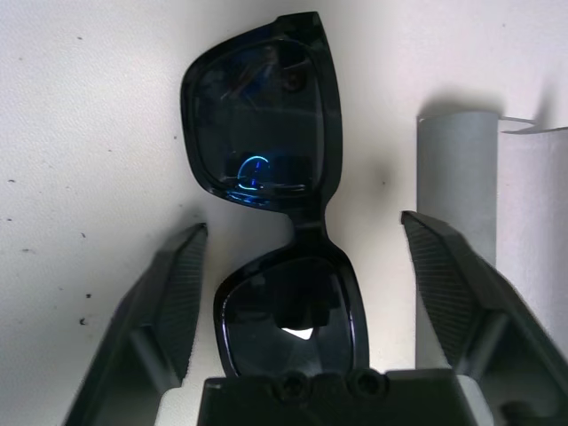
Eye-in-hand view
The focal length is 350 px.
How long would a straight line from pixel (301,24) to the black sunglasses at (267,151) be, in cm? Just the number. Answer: 5.1
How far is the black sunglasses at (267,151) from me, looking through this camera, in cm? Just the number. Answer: 13.8
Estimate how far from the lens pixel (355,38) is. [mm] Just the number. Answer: 167
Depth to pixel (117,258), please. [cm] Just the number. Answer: 13.2
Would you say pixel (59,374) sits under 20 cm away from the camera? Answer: yes
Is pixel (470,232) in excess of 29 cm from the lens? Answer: no
